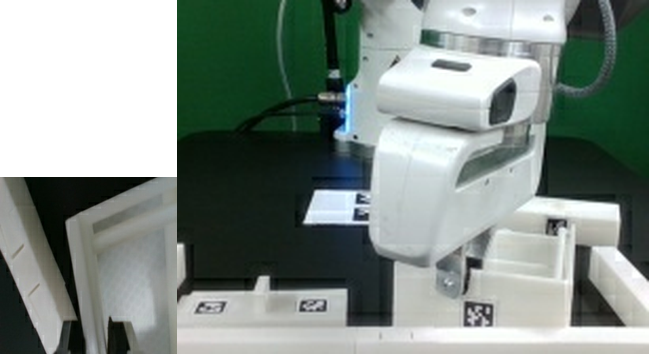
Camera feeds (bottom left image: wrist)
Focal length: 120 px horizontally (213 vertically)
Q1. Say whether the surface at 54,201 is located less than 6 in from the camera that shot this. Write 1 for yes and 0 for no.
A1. 1

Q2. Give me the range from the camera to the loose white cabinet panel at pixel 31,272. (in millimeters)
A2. 95

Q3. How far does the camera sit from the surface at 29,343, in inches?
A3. 5.4

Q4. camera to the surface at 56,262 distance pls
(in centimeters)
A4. 12.4

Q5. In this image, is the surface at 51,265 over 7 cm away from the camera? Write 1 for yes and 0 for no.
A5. 1

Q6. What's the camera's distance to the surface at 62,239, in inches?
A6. 4.7

